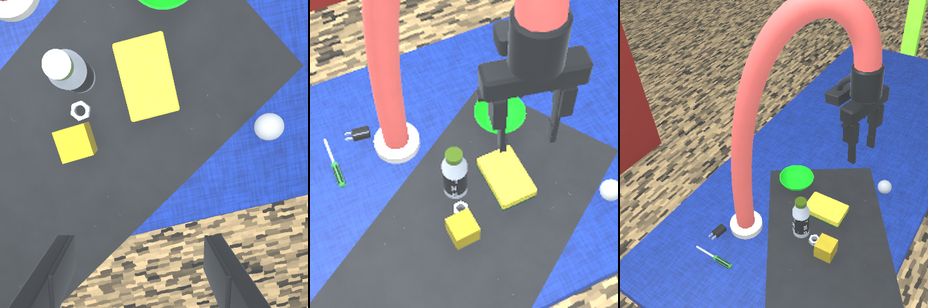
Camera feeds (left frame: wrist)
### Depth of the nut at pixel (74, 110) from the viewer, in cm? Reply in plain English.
The picture puts the nut at pixel (74, 110) at a depth of 38.6 cm.

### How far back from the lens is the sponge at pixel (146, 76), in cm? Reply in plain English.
The camera is separated from the sponge at pixel (146, 76) by 37.1 cm.

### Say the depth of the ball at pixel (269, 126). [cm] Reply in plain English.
The ball at pixel (269, 126) is at a depth of 38.6 cm.

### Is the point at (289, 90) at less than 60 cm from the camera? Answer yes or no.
Yes.

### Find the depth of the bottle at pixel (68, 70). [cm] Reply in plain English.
The picture puts the bottle at pixel (68, 70) at a depth of 26.7 cm.

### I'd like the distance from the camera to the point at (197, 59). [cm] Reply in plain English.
The point at (197, 59) sits 39.8 cm from the camera.

